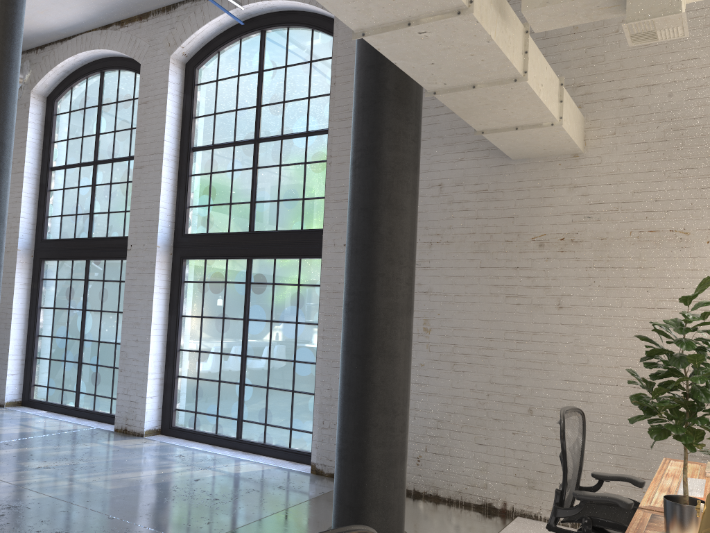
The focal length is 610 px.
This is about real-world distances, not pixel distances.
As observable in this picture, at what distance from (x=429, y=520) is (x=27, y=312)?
7.23 meters

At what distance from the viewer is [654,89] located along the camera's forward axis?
480 centimetres

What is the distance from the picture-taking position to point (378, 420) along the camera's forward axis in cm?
428

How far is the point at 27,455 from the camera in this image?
6.30 metres

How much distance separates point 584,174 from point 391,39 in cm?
256

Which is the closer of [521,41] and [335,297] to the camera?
[521,41]

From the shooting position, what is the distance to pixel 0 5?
1.95 m

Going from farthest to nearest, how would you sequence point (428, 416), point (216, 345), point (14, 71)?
point (216, 345) > point (428, 416) > point (14, 71)

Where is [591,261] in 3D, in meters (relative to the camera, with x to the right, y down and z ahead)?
(1.90, -0.11, 4.94)

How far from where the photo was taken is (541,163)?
5.21m

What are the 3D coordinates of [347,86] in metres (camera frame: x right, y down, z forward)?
(-0.08, -1.94, 6.31)

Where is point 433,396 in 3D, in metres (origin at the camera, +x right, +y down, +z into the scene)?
(0.71, 1.09, 5.55)

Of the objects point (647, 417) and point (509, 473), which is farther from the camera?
point (509, 473)

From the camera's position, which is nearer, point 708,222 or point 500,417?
point 708,222

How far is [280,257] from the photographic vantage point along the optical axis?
6.92 metres

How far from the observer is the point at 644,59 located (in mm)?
4852

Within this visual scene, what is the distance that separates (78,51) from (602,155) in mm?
7409

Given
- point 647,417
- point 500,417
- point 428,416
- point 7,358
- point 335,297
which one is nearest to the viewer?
point 647,417

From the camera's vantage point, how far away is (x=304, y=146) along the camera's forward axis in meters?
6.94

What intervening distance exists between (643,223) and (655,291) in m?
0.53

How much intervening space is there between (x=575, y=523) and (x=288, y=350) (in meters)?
3.36

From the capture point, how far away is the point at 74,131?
30.2ft

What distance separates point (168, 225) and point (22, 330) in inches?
132
